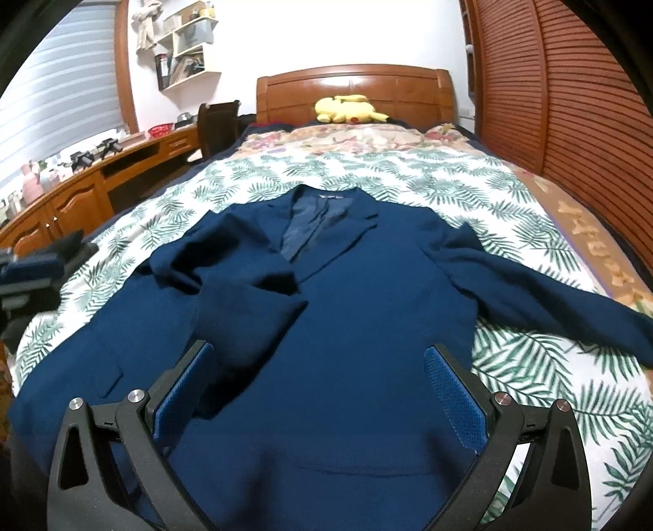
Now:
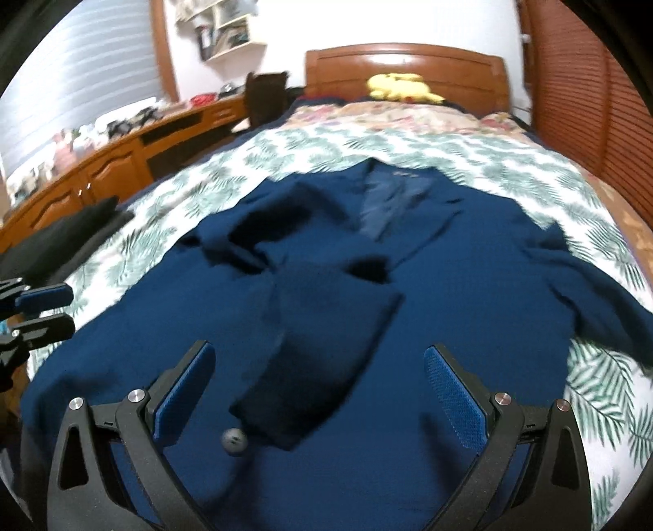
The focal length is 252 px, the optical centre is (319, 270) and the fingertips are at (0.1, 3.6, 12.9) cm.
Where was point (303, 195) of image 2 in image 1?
[231, 226]
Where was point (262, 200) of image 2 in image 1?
[198, 232]
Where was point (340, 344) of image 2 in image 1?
[246, 347]
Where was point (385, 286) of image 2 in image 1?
[293, 295]
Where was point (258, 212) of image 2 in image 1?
[193, 243]
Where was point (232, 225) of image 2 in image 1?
[174, 255]
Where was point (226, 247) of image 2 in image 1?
[170, 273]
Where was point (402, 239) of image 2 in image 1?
[316, 255]
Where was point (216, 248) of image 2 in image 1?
[162, 275]
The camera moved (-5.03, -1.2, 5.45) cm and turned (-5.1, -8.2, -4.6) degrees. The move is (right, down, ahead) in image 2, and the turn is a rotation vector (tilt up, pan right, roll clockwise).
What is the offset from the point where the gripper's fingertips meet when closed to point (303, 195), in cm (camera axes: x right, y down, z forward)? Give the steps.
Same point in image 1: (231, 226)
Lens distortion: too large to triangulate
Depth ≈ 29.8 cm
Right of the camera ≈ -2.0 cm
Down from the camera ≈ -9.1 cm
From the fingertips = (right, down, depth) - fingertips = (-2.0, -9.1, 29.8) - (0.1, 3.6, 12.9) = (-2.1, -12.7, 16.9) cm
Between the fingers? no
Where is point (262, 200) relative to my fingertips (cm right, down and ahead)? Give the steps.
Same point in image 1: (198, 232)
Lens distortion: too large to triangulate
Depth ≈ 28.3 cm
Right of the camera ≈ -6.7 cm
Down from the camera ≈ -8.2 cm
From the fingertips = (right, down, depth) - fingertips = (-6.7, -8.2, 28.3) - (0.1, 3.6, 12.9) = (-6.8, -11.8, 15.4) cm
Between the fingers? no
